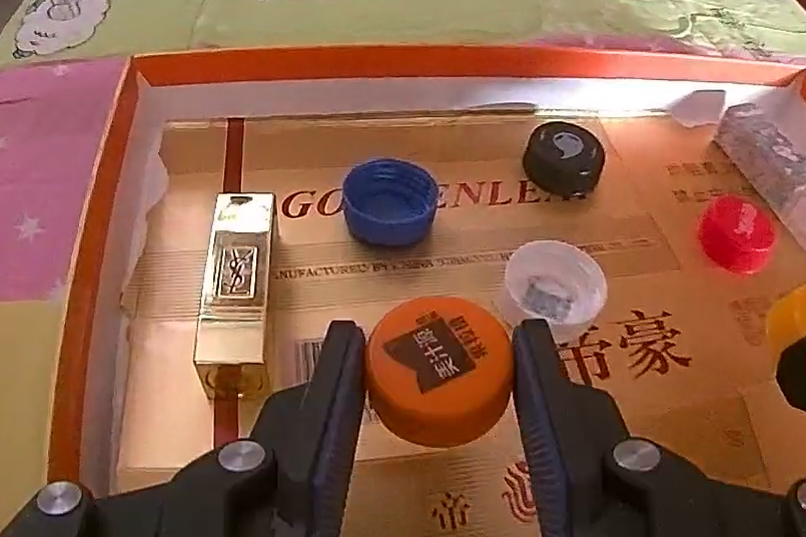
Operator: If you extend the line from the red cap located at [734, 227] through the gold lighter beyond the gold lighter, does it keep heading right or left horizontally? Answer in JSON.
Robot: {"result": "left"}
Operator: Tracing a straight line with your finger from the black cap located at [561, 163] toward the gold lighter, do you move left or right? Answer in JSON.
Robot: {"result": "left"}
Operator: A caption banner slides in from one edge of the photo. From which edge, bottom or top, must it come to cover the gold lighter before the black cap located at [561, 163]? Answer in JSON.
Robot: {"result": "bottom"}
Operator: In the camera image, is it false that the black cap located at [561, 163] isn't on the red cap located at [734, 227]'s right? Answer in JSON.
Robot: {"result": "no"}
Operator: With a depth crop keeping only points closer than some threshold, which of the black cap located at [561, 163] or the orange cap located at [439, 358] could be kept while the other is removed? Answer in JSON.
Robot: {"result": "the orange cap"}
